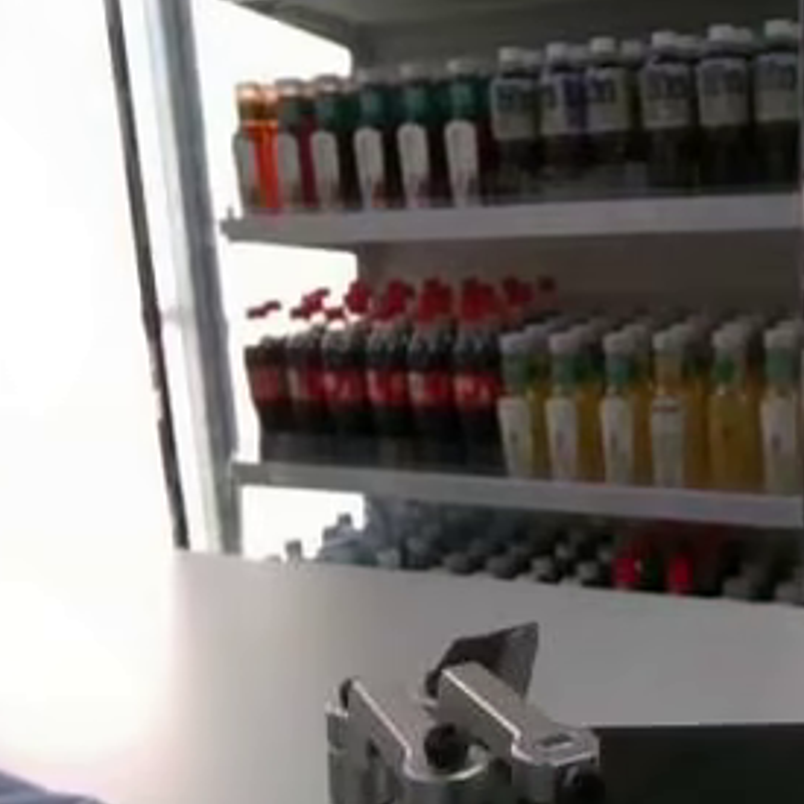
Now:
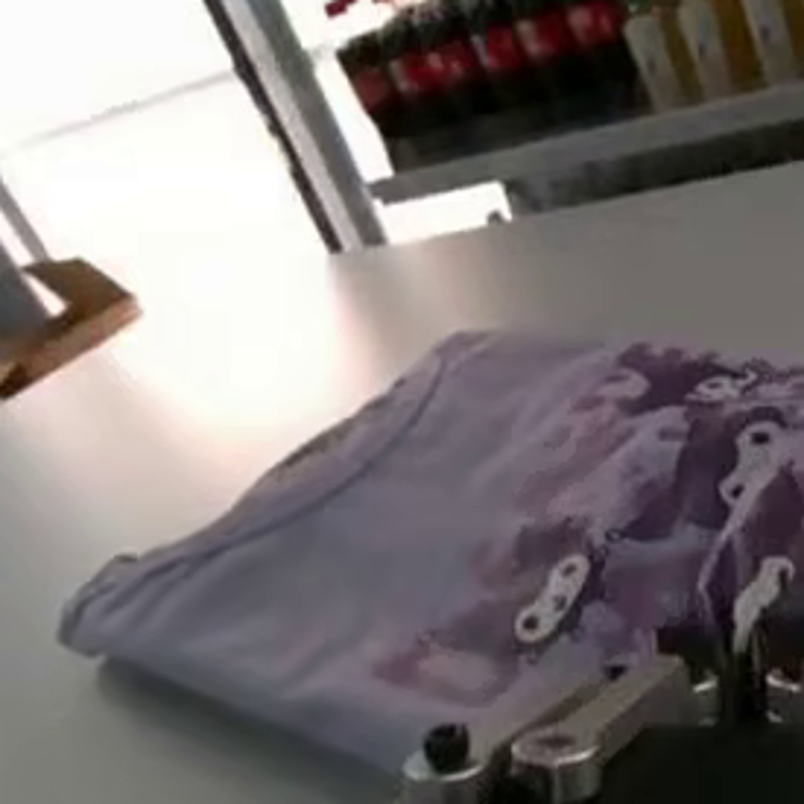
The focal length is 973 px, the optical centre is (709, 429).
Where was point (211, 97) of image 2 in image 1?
[121, 331]
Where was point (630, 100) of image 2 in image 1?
[489, 461]
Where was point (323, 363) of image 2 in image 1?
[96, 666]
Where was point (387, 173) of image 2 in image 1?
[254, 459]
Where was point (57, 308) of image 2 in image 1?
out of view
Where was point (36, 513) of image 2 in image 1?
out of view
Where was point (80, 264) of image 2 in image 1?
out of view
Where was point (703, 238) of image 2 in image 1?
hidden
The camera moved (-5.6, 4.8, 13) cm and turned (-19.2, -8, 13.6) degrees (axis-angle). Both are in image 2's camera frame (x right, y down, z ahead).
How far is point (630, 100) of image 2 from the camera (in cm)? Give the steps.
Match in image 1: (489, 461)
Lens distortion: small
With the camera's turn undone = (489, 461) rotated by (19.2, 8, -13.6) degrees = (597, 168)
Parallax in y = 168 - 100 = 68 px
Pixels from centre = 168 - 429 = -261 px
Depth = (focal length * move down - pixels from centre * move ahead) / parallax = (973 * 4.8 - (-261) * 13) / 68 = (4670.4 - (-3393)) / 68 = 8063.4 / 68 = 118.6 cm
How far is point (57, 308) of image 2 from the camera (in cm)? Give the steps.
Match in image 1: out of view, so can't triangulate
Estimated depth ~ 288.2 cm
